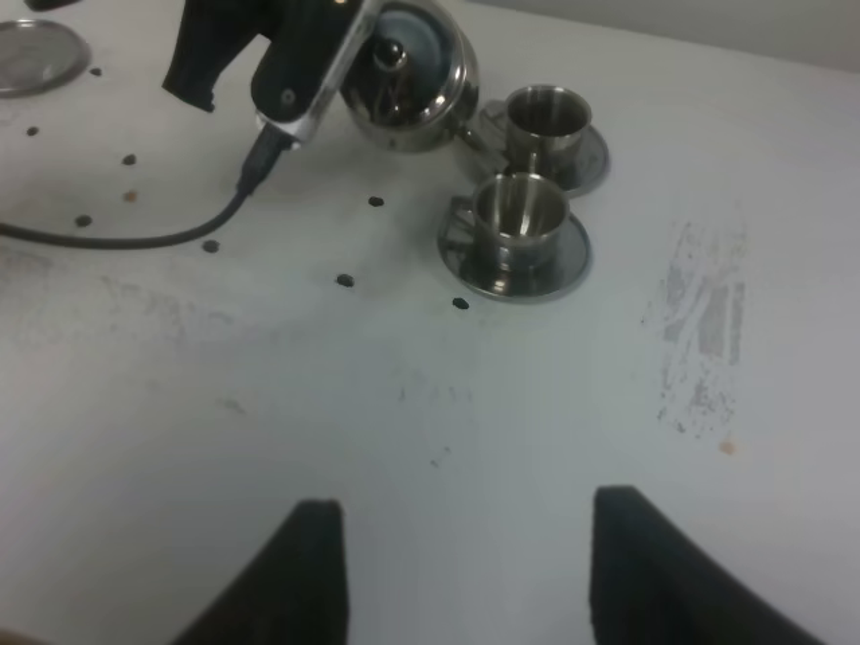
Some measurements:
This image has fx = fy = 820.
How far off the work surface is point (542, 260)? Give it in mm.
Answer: 18 mm
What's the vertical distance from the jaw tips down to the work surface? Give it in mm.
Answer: 255 mm
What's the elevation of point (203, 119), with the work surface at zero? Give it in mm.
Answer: 0 mm
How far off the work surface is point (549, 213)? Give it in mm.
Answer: 31 mm
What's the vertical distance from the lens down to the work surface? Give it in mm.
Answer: 365 mm
